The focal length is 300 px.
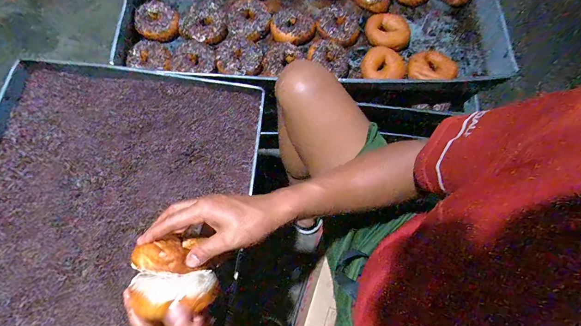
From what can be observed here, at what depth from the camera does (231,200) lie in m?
0.343

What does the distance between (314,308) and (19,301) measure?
50.7 centimetres

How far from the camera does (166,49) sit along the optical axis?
2.108ft

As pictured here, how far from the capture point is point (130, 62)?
62.5cm

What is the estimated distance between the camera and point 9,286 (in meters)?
0.463

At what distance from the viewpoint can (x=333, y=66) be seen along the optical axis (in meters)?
0.650

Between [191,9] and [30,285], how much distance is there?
0.612 meters

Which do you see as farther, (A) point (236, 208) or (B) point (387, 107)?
(B) point (387, 107)

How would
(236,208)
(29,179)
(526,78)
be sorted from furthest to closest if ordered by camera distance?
(526,78) > (29,179) > (236,208)

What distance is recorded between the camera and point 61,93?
1.852 feet

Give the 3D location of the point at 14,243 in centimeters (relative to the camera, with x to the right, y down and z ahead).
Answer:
(-44.4, 13.0, 48.4)

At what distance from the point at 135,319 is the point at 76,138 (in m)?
0.387

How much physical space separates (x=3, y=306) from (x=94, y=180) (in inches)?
8.57

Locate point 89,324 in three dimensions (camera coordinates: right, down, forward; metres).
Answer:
(-0.296, 0.238, 0.445)

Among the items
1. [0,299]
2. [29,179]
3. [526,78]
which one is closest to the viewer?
[0,299]

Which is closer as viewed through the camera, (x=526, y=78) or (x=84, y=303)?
(x=84, y=303)

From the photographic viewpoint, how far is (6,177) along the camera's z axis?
1.679 feet

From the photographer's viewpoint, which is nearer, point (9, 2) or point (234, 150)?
point (234, 150)

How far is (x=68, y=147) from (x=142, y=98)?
154 mm

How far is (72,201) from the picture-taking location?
1.680 ft

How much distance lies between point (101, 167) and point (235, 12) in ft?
1.458

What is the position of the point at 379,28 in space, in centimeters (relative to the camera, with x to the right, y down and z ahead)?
(21.4, -32.4, 72.3)

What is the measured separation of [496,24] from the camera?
70.7 cm
